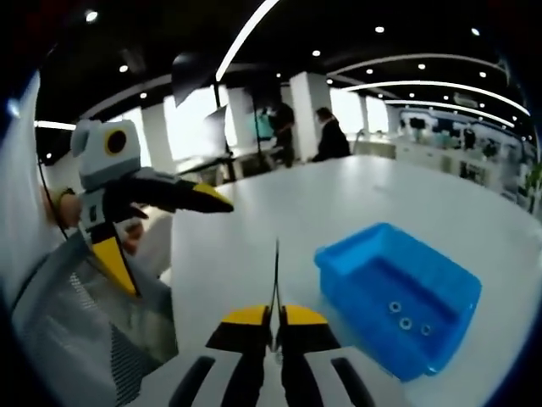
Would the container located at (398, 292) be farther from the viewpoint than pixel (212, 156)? Nope.
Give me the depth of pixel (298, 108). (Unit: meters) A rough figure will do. 3.72
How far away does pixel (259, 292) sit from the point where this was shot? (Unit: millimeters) 211
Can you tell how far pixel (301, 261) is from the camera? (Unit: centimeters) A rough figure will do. 25
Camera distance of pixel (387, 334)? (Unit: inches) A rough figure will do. 4
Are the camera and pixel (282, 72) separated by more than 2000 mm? Yep.
